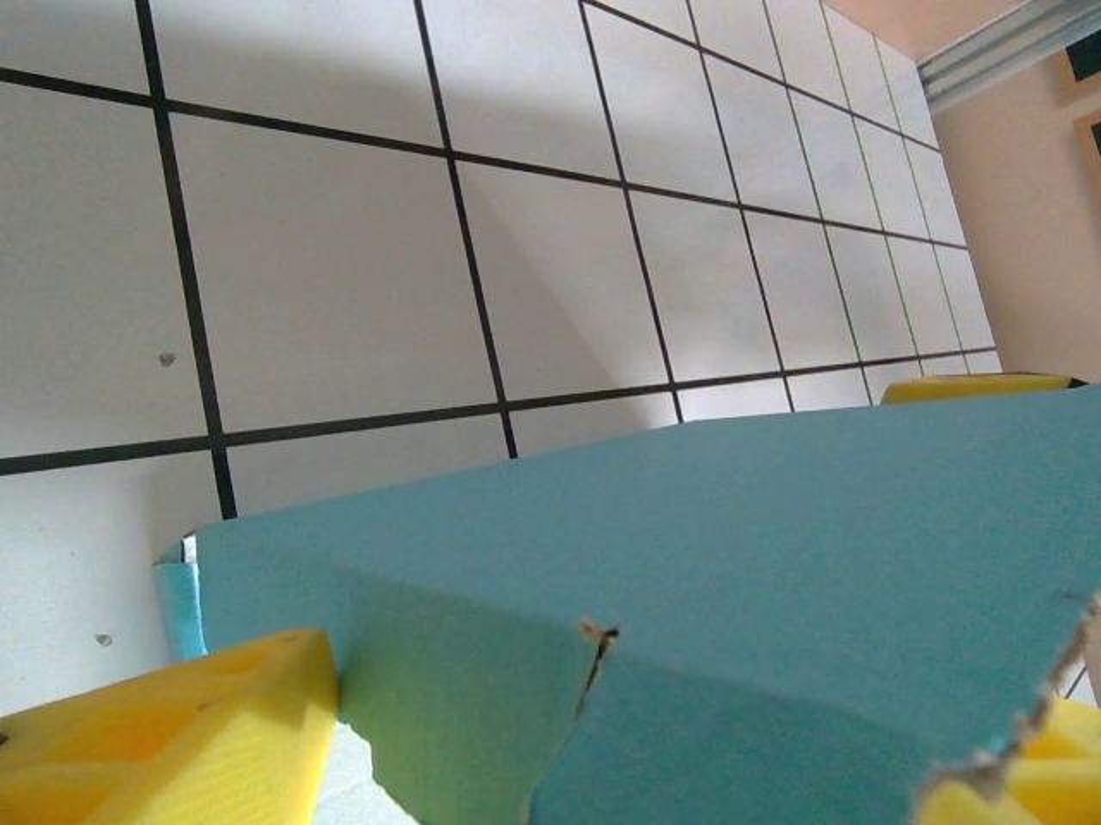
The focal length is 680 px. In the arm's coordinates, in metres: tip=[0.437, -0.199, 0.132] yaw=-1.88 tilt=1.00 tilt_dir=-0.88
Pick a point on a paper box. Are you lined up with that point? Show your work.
Paper box: pixel (776, 586)
Where the gripper would land if lowered vertically: (261, 652)
Offset right in the picture: about 0.003 m
Offset up in the picture: about 0.008 m
Picture right, in the arm's axes = (cos(yaw), sin(yaw)) = (cos(-1.88), sin(-1.88)) = (-0.304, -0.953)
Picture up, in the arm's axes = (-sin(yaw), cos(yaw)) = (0.953, -0.304)
Move = offset right * picture right + offset up * picture up = 0.003 * (-0.304, -0.953) + 0.008 * (0.953, -0.304) = (0.007, -0.005) m
Target = tip + move = (0.437, -0.199) + (0.007, -0.005) = (0.444, -0.204) m
Distance to move = sqrt(0.007^2 + (-0.005)^2) = 0.009 m
Lined up (within 0.02 m)? 0.009 < 0.02, so yes
